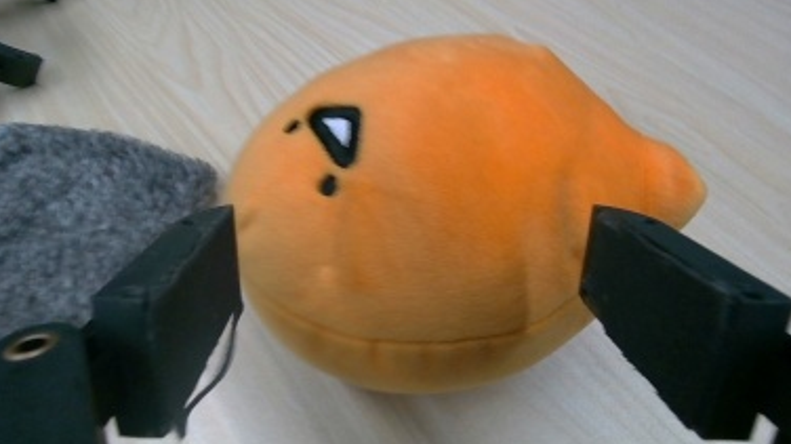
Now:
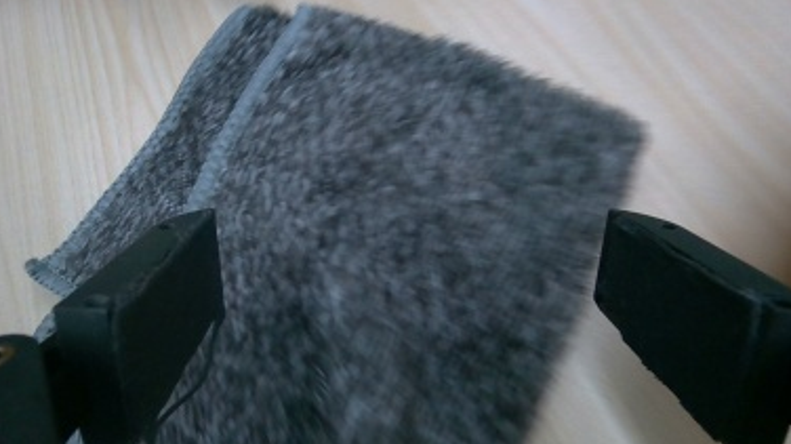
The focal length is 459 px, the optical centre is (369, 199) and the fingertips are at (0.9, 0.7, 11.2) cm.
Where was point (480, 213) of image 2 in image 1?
[105, 236]
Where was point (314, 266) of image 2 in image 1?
out of view
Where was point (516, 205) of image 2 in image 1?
[130, 227]
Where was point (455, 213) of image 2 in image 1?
[85, 239]
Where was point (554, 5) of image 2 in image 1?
[201, 94]
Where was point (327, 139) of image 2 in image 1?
out of view
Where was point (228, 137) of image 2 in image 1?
out of view
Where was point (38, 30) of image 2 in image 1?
out of view
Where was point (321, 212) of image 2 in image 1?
out of view
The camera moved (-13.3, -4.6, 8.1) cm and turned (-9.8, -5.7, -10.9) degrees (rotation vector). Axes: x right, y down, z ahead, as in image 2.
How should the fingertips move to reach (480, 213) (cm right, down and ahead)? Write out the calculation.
In image 1: (105, 236)
Lens distortion: small
With the camera's turn undone = (105, 236) rotated by (9.8, 5.7, 10.9) degrees = (165, 113)
Disparity in x = 165 - 480 = -315 px
Pixels from centre = 165 - 369 = -204 px
Depth = (focal length × move right - pixels from centre × move ahead) / disparity = (459 × (-13.3) - (-204) × 8.1) / (-315) = (-6104.7 - (-1652.4)) / (-315) = -4452.3 / (-315) = 14.1 cm
Right of the camera = (x - centre x) × depth / focal length = (480 - 369) × 14.1 / 459 = 3.4 cm
Down from the camera = (y - centre y) × depth / focal length = (213 - 199) × 14.1 / 459 = 0.4 cm
From the fingertips = (right, down, depth) - fingertips = (3.4, 0.4, 14.1) - (0.9, 0.7, 11.2) = (2.5, -0.3, 2.9) cm
Would the fingertips close on that exact spot? no
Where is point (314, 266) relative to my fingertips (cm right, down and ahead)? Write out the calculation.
In image 1: out of view, so can't triangulate
Depth ≈ 13.1 cm
Right of the camera = (x - centre x) × depth / focal length = (314 - 369) × 13.1 / 459 = -1.6 cm
Down from the camera = (y - centre y) × depth / focal length = (266 - 199) × 13.1 / 459 = 1.9 cm
From the fingertips = (right, down, depth) - fingertips = (-1.6, 1.9, 13.1) - (0.9, 0.7, 11.2) = (-2.5, 1.2, 1.9) cm
Would the fingertips close on that exact spot? maybe
